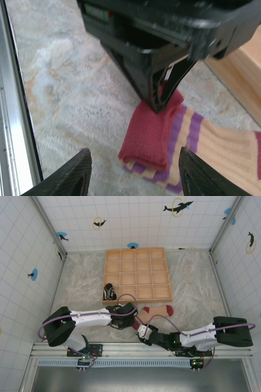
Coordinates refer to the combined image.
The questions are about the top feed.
- If the gripper were to line up with the cuff seen at (x=148, y=136), would it shift left or right?
- Right.
- Along the tool's pointing axis, how far past the tip is the cuff seen at (x=148, y=136)? A rough figure will do.
- About 3 centimetres.
